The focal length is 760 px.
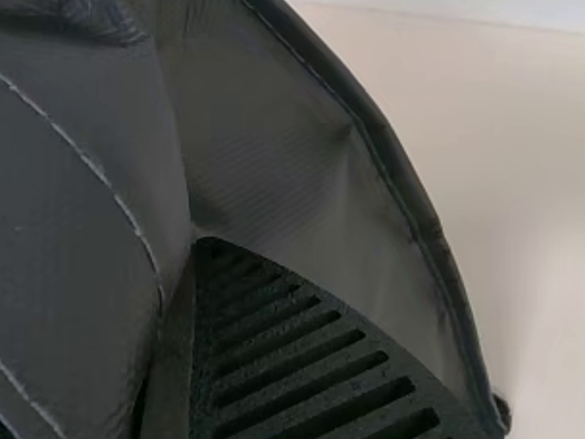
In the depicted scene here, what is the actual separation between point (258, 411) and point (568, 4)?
40.9 cm

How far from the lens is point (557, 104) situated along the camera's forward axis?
437 millimetres

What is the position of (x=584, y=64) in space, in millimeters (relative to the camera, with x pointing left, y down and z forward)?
(-163, -87, 443)

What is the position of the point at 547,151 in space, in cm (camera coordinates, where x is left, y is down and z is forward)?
(-13.8, -3.7, 42.8)

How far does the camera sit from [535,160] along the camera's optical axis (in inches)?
16.83

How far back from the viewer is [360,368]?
0.300 feet

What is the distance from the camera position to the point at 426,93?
0.47m

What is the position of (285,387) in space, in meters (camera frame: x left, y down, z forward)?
(0.001, 0.019, 0.087)

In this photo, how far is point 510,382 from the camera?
1.253 ft

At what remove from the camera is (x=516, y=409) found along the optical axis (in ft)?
1.23

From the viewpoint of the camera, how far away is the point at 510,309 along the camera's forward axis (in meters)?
0.40

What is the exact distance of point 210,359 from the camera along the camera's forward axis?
0.09 metres

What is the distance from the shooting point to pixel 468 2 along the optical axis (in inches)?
18.31
